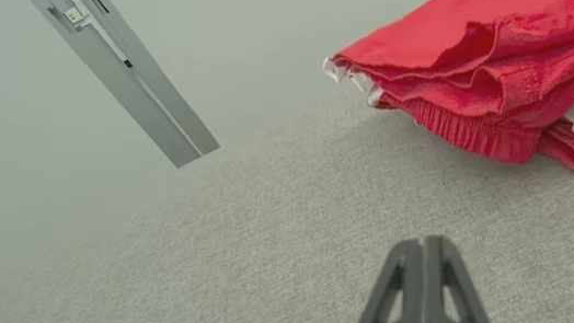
Which is the closer of the two, pixel [377, 145] or pixel [317, 237]?
Answer: Pixel [317, 237] sits closer.
Is pixel [9, 118] nearer the camera than pixel [288, 172], or is it the reverse?
Answer: Pretty sure it's pixel [288, 172].
whats closer to the camera pixel [316, 10] or pixel [563, 6]
Answer: Pixel [563, 6], it seems.
What is the true 3D distance from pixel [317, 237] to pixel [9, 118]? (in m)
Answer: I'd say 0.678 m.
Estimate the camera's range to pixel [6, 101]. (in m)
Answer: Roughly 0.821 m.
